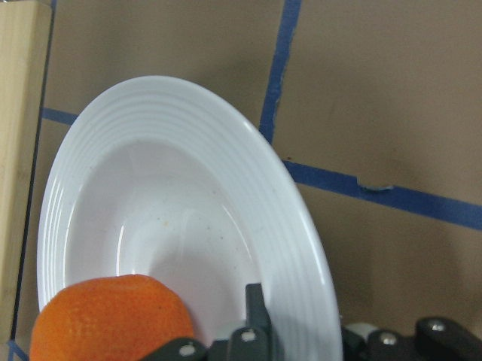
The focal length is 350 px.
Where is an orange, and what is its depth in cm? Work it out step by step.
Pixel: (121, 317)
Edge pixels: (37, 317), (189, 317)
Size in the image = 189 - 37 = 152 px
Real size: about 7.2 cm
Depth = focal length * real size / size in the image = 350 * 7.2 / 152 = 16.6 cm
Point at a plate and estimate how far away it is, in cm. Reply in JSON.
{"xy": [168, 189], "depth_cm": 18.7}
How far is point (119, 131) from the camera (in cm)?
18.1
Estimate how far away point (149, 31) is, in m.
0.244
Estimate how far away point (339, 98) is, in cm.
17.1
